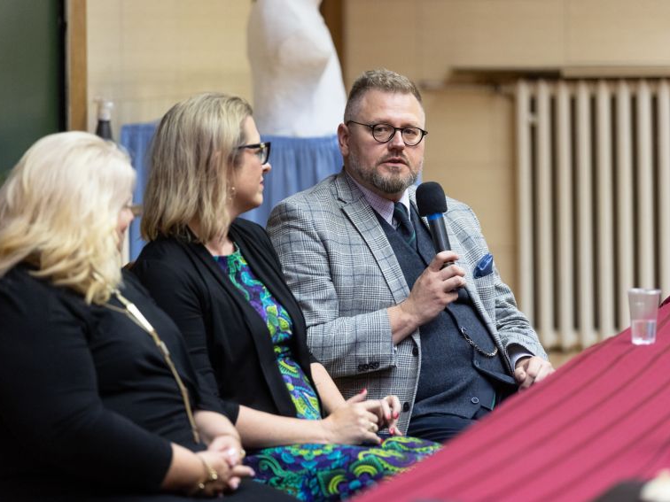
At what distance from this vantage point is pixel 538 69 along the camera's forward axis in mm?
11510

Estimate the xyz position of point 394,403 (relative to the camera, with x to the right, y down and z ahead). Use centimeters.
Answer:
(12, 31, 473)

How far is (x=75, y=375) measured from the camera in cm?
343

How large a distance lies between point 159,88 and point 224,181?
5320 mm

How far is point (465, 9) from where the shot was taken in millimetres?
11548

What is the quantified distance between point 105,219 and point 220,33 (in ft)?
24.1

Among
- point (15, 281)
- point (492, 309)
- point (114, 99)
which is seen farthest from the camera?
point (114, 99)

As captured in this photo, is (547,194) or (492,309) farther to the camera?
(547,194)

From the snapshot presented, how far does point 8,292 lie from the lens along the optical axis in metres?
3.46

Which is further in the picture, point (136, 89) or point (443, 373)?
point (136, 89)

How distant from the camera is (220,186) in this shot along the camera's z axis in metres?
4.48

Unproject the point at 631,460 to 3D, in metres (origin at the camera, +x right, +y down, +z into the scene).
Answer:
(0.38, 0.27, 2.96)

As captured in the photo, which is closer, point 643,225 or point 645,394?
point 645,394

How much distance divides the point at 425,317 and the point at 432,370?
19 cm

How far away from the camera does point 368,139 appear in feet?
18.3

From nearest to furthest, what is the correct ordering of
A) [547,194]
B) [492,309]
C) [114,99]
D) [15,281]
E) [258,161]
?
[15,281] → [258,161] → [492,309] → [114,99] → [547,194]

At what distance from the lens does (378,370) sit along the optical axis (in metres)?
5.16

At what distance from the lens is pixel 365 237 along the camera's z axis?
539 cm

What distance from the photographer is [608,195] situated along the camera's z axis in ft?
37.7

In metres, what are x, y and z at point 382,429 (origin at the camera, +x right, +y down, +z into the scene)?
(0.10, 0.37, 4.86)

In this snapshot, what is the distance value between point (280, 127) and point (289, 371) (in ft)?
12.4

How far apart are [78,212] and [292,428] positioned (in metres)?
0.88

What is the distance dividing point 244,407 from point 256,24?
4155 millimetres
